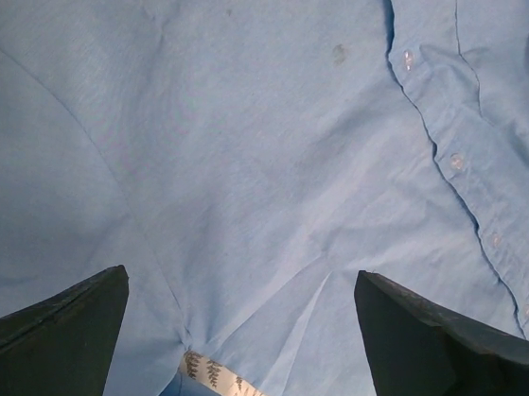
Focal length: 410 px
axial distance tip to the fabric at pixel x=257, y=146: 11 cm.
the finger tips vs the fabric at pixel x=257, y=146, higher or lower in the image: Lower.
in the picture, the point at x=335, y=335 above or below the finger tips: Below.
